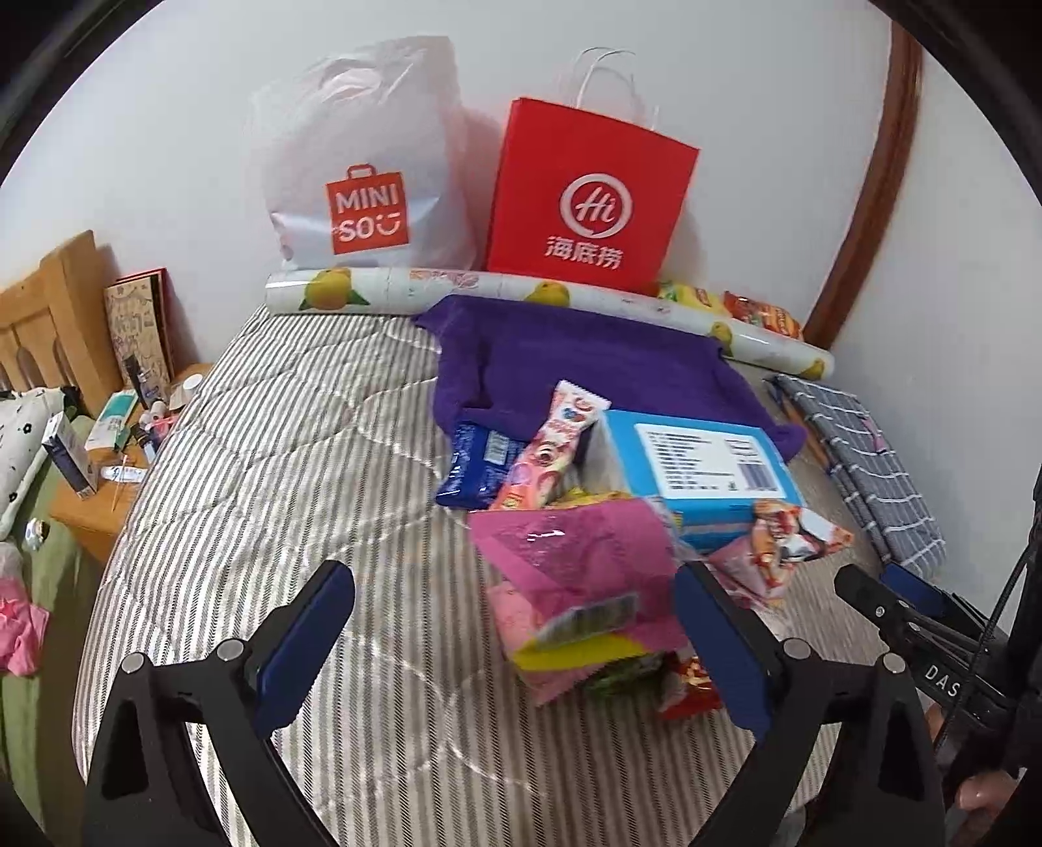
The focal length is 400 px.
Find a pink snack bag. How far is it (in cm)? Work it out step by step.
Location: (529, 483)
Edges: (529, 444), (568, 465)
Apparent size = sqrt((568 - 529)^2 + (465 - 444)^2) = 44 px
True size ≈ 2.9 cm
Distance from the camera = focal length * true size / apparent size = 400 * 2.9 / 44 = 26.4 cm
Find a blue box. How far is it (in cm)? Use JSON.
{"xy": [710, 468], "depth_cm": 24.6}
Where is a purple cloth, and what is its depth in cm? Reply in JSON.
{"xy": [505, 351], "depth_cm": 40.6}
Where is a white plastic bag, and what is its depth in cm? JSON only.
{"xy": [359, 142], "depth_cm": 29.1}
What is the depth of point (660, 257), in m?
0.454
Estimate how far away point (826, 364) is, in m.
0.533
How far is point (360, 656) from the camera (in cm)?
18.1
